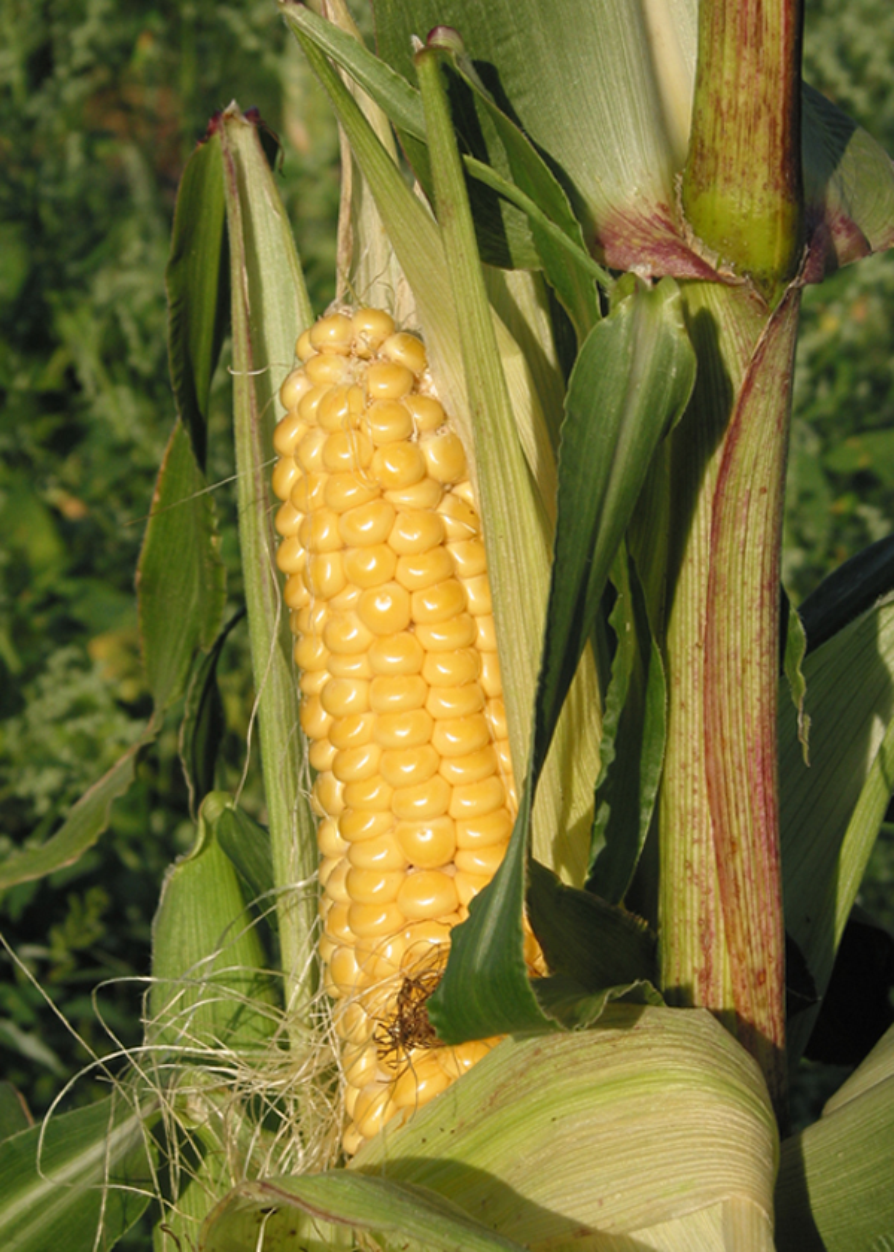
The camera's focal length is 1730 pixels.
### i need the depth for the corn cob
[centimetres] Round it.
36 centimetres

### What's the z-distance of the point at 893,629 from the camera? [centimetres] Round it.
39 centimetres

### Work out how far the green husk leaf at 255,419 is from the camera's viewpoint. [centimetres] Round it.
40 centimetres

